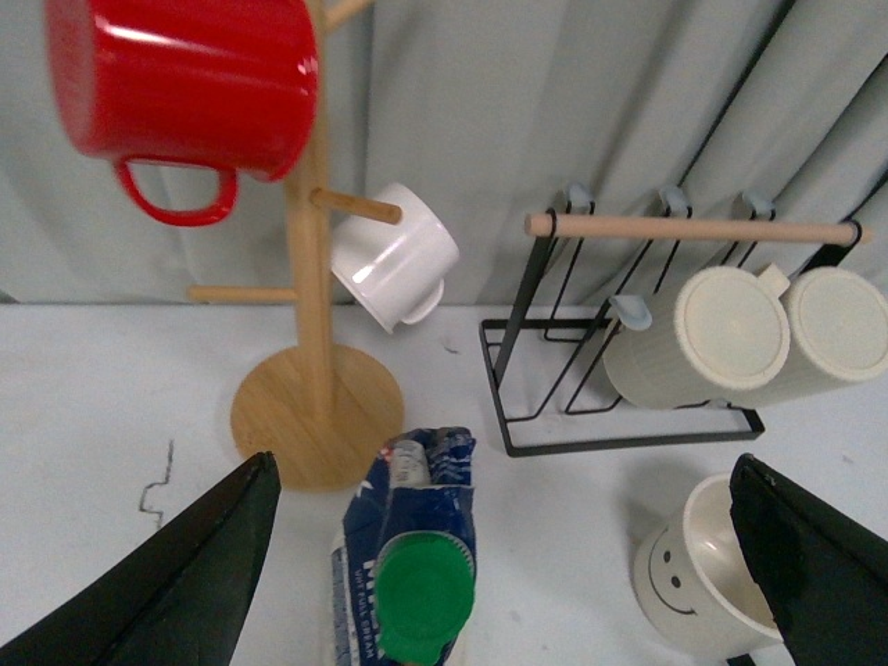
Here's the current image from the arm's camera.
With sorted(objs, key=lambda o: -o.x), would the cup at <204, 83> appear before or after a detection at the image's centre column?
after
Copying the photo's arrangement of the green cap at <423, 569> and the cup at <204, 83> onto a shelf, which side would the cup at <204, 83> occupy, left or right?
left
